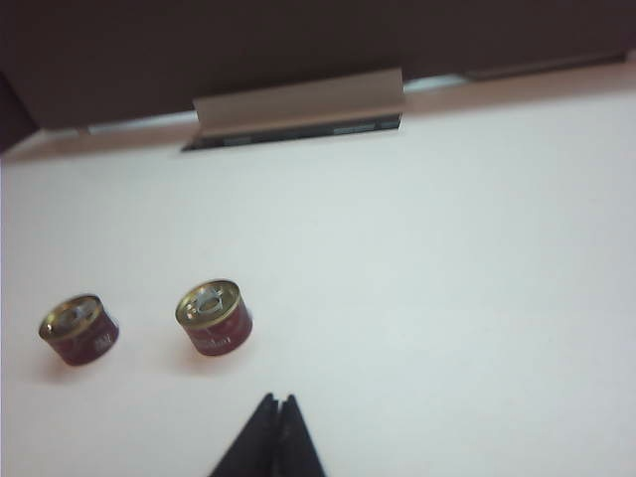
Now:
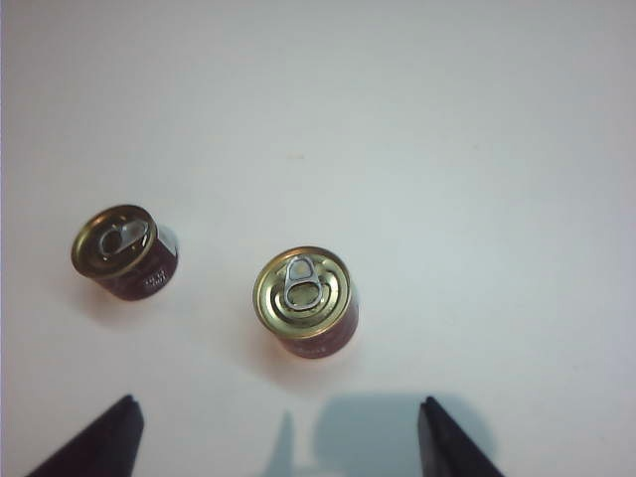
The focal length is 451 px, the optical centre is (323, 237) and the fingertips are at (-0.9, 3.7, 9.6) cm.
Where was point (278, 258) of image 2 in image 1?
[192, 292]
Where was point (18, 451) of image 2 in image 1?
out of view
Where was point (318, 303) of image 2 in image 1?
[219, 308]
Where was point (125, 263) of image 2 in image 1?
[81, 325]
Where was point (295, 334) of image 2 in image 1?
[205, 324]
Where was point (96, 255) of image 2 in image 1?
[58, 327]
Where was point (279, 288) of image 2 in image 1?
[194, 306]
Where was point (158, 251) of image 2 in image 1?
[105, 319]
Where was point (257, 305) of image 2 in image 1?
[180, 317]
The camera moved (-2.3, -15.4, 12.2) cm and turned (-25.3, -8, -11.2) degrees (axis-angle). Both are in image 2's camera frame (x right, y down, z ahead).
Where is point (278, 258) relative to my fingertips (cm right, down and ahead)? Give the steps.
Match in image 1: (192, 292)
Lens distortion: small
With the camera's turn undone = (192, 292) rotated by (25.3, 8, 11.2) degrees = (265, 68)
Shift in y = 68 - 258 = -190 px
Pixels from centre = 68 - 237 = -169 px
Depth = (focal length × move down - pixels from centre × move ahead) / shift = (451 × (-15.4) - (-169) × 12.2) / (-190) = (-6945.4 - (-2061.8)) / (-190) = -4883.6 / (-190) = 25.7 cm
Right of the camera = (x - centre x) × depth / focal length = (278 - 323) × 25.7 / 451 = -2.6 cm
Down from the camera = (y - centre y) × depth / focal length = (258 - 237) × 25.7 / 451 = 1.2 cm
From the fingertips = (right, down, depth) - fingertips = (-2.6, 1.2, 25.7) - (-0.9, 3.7, 9.6) = (-1.7, -2.5, 16.1) cm
Is that point where the fingertips would close? no
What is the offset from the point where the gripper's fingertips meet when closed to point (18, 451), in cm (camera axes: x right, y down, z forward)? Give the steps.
Match in image 1: out of view, so can't triangulate
Estimated depth ≈ 26.6 cm
Right of the camera = (x - centre x) × depth / focal length = (18 - 323) × 26.6 / 451 = -18.0 cm
Down from the camera = (y - centre y) × depth / focal length = (451 - 237) × 26.6 / 451 = 12.6 cm
From the fingertips = (right, down, depth) - fingertips = (-18.0, 12.6, 26.6) - (-0.9, 3.7, 9.6) = (-17.1, 8.9, 17.0) cm
Is that point where the fingertips would close? no
